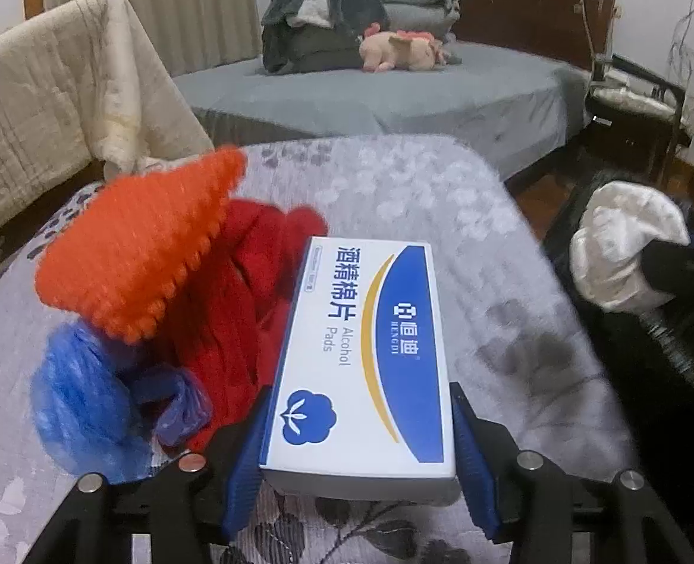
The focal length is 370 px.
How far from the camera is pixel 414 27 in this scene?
3.723ft

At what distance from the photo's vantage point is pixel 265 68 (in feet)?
4.762

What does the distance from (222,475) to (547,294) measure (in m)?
0.208

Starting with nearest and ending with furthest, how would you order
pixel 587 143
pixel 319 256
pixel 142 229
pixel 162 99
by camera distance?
pixel 142 229 → pixel 319 256 → pixel 162 99 → pixel 587 143

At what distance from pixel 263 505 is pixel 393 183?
0.934ft

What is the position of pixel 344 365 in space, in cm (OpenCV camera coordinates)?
(-0.1, 2.6, 11.3)

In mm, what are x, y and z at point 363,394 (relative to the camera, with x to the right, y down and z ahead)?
(5, 33, 105)

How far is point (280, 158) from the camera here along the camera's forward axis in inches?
15.59

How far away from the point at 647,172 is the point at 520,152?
1.059 meters

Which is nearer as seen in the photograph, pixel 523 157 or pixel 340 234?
pixel 340 234

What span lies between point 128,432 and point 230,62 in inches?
108.26

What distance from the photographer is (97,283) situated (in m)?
0.114

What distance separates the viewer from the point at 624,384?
151 mm

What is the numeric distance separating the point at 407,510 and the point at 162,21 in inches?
105.33

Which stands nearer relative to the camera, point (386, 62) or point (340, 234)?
point (340, 234)

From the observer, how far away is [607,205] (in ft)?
0.391

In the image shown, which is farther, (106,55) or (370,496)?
(106,55)

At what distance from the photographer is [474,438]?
0.085 m

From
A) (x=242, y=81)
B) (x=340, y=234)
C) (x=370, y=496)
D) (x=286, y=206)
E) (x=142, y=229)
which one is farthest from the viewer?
(x=242, y=81)

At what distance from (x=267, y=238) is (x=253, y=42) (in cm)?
276.9

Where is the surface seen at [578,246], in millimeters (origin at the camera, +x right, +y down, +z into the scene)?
(93, -15, 125)

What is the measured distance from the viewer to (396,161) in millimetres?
369

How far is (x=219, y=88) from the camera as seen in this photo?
1157 mm
